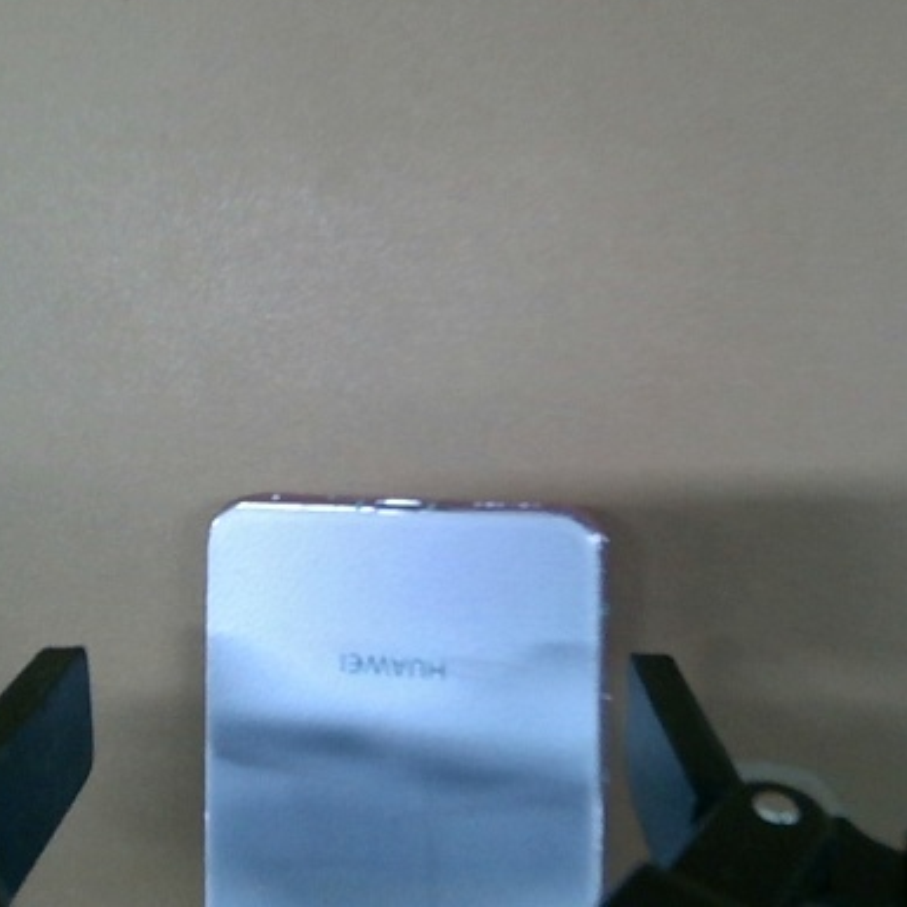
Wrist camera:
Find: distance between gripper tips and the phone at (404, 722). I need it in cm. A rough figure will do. 1 cm.
